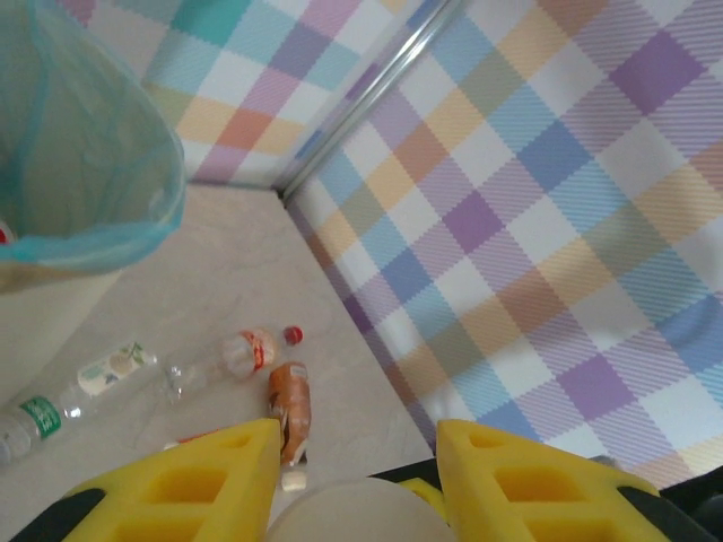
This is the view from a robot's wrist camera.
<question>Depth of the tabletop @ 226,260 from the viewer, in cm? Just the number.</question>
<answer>76.3</answer>
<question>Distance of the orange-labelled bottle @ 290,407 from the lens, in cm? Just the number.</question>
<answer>60.1</answer>
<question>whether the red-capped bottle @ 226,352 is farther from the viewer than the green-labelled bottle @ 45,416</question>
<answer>yes</answer>
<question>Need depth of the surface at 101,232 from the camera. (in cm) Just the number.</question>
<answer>25.8</answer>
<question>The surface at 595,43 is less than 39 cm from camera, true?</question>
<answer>no</answer>
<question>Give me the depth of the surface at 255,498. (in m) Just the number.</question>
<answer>0.071</answer>
